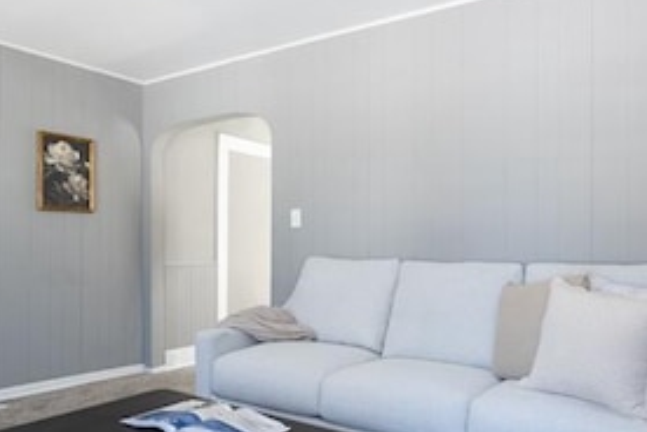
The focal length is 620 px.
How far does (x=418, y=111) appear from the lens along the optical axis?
3524mm

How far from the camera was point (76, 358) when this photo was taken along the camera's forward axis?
164 inches

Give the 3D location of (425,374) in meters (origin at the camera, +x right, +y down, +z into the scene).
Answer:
(0.41, 0.66, 2.52)

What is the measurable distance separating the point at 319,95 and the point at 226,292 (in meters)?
2.49

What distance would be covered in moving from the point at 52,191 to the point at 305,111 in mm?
1786

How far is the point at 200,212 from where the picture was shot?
17.7 feet

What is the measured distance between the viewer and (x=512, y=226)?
317 cm

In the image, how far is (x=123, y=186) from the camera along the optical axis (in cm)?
461

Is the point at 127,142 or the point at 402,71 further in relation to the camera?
the point at 127,142

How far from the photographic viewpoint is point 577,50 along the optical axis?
307 centimetres

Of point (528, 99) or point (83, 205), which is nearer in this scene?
point (528, 99)

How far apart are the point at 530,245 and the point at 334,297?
3.34ft

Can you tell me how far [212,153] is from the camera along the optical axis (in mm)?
5552

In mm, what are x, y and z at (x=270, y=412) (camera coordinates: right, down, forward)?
(-247, 896, 2712)

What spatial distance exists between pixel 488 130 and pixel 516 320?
1116 mm

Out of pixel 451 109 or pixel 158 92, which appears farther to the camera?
pixel 158 92

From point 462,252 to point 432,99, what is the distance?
0.84 metres

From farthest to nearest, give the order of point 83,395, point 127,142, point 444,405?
point 127,142, point 83,395, point 444,405

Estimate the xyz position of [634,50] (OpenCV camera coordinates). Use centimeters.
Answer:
(135, -71, 295)

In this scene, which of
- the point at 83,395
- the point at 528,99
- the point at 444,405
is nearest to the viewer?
the point at 444,405

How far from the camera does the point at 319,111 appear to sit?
391 centimetres

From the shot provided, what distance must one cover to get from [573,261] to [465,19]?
53.8 inches

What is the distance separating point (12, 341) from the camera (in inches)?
149
